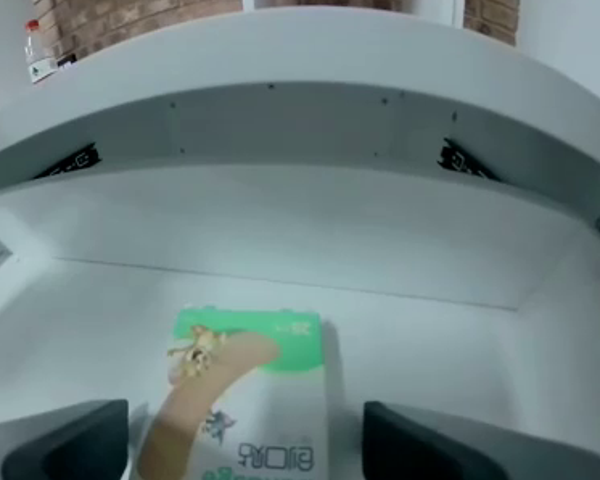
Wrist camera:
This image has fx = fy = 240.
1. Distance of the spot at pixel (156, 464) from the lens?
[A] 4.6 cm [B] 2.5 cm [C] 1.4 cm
A
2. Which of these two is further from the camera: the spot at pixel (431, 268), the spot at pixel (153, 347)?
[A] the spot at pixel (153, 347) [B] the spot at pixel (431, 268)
B
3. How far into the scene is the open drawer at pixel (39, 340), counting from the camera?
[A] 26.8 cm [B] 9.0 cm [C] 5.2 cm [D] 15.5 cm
B
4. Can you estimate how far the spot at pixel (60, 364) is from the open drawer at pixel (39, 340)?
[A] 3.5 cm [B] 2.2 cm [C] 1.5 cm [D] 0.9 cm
A
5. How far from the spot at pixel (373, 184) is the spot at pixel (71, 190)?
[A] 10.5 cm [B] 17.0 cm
B
